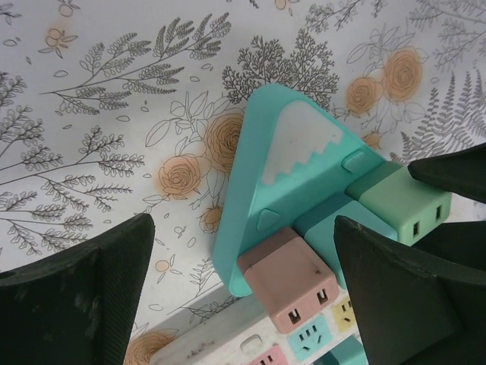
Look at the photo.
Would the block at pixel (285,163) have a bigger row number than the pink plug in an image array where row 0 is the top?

No.

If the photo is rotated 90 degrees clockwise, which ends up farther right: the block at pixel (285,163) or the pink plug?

The block.

